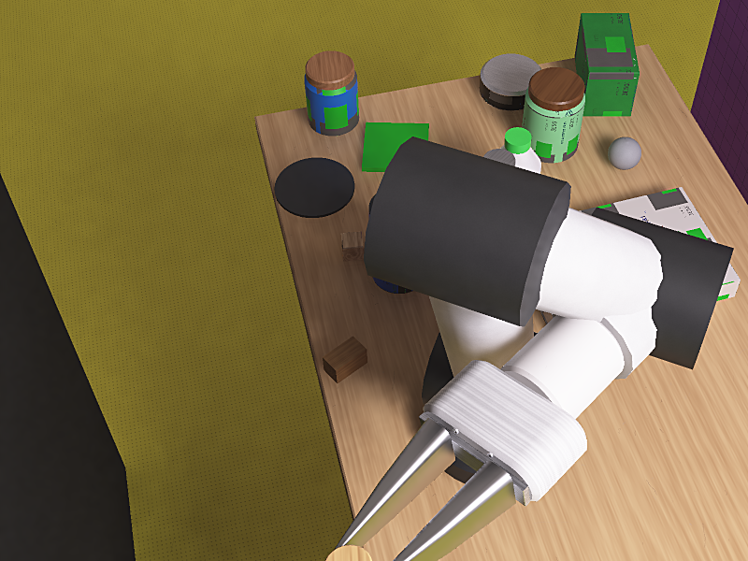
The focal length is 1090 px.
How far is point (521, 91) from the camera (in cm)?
144.6
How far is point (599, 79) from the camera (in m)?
1.41
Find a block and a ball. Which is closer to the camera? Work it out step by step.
Block: at (345, 359), depth ≈ 119.8 cm
Ball: at (625, 153), depth ≈ 136.8 cm
Compare the depths: 119.8 < 136.8
Closer to the camera: block
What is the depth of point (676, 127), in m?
1.45
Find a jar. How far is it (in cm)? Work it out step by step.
Location: (331, 93)
Edge pixels: (328, 50), (334, 135)
Size in pixels = √((334 − 328)² + (135 − 50)²) = 85 px
True size ≈ 11.0 cm
Distance = focal length × true size ÷ size in pixels = 1090 × 11.0 ÷ 85 = 141.1 cm
